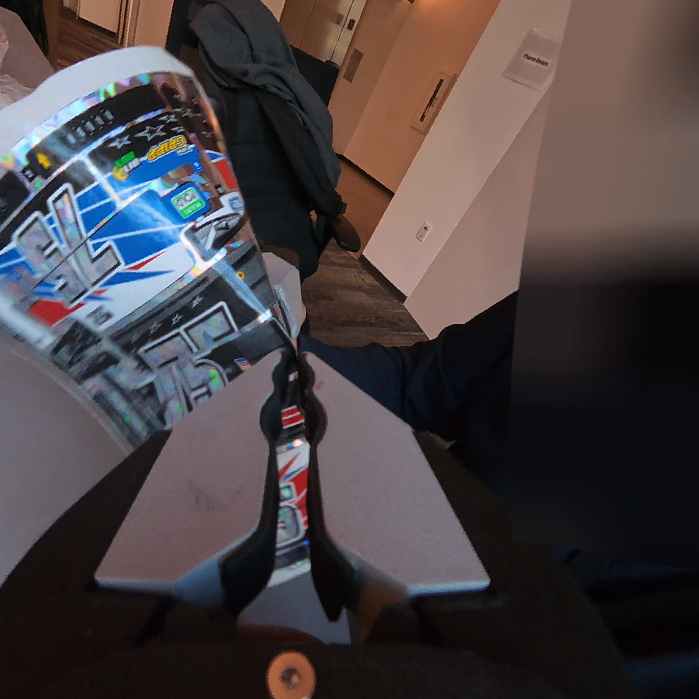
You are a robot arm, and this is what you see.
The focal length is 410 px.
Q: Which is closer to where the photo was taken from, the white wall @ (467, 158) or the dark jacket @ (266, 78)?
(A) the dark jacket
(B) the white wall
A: (A) the dark jacket
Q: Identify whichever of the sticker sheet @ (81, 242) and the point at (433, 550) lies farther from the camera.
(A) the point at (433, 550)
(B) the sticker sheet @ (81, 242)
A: (B) the sticker sheet @ (81, 242)
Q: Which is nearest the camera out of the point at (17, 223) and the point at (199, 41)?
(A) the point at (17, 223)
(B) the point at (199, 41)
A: (A) the point at (17, 223)
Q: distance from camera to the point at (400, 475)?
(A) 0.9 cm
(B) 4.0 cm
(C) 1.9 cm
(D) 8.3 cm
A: (D) 8.3 cm
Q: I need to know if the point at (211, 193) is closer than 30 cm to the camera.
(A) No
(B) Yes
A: (B) Yes
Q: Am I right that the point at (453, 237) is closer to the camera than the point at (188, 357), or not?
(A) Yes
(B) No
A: (B) No
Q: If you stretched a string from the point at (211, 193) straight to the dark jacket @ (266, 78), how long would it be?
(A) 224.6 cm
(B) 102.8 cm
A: (B) 102.8 cm
